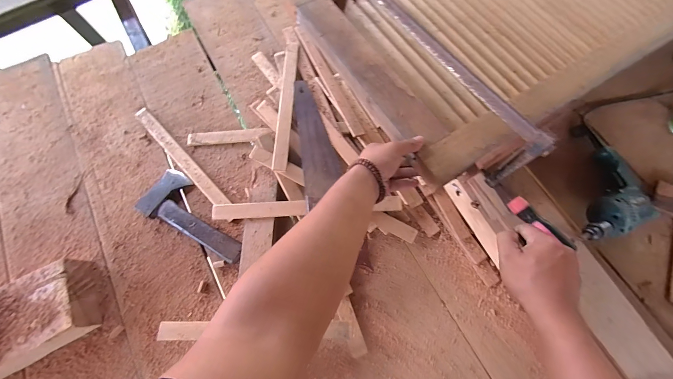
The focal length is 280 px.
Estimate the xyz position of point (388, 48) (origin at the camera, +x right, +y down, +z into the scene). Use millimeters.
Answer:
(97, -264, 533)

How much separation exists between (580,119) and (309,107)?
0.65m

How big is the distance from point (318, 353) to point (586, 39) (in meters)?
0.80

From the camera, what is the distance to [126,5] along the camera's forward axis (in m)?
1.00

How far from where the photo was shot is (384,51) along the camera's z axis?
0.53m

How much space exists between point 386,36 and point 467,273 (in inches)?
19.58

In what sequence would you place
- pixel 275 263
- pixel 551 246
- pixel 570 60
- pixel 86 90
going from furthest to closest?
pixel 86 90, pixel 570 60, pixel 551 246, pixel 275 263

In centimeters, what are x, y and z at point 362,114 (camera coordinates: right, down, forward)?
(6.3, -18.3, 69.2)

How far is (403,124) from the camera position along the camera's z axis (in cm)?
46.0

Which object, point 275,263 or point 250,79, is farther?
point 250,79

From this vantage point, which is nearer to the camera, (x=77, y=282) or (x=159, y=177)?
(x=77, y=282)

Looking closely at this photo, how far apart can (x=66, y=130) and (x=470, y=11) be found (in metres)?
0.99

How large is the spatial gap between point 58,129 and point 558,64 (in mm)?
1136

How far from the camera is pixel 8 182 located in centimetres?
67.8

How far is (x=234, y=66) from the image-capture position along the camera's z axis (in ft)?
2.54

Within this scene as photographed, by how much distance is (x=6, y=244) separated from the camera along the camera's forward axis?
2.039 feet

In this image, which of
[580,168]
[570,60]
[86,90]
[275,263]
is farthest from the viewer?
[86,90]

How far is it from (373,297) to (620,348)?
40.4 centimetres

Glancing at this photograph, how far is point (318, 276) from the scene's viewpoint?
0.27 meters

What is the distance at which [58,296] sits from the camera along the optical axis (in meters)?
0.52

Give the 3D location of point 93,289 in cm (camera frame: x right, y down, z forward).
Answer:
(-49.8, 20.4, 58.2)

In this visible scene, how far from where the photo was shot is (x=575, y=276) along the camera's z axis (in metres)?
0.34

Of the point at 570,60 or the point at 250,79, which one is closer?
the point at 570,60
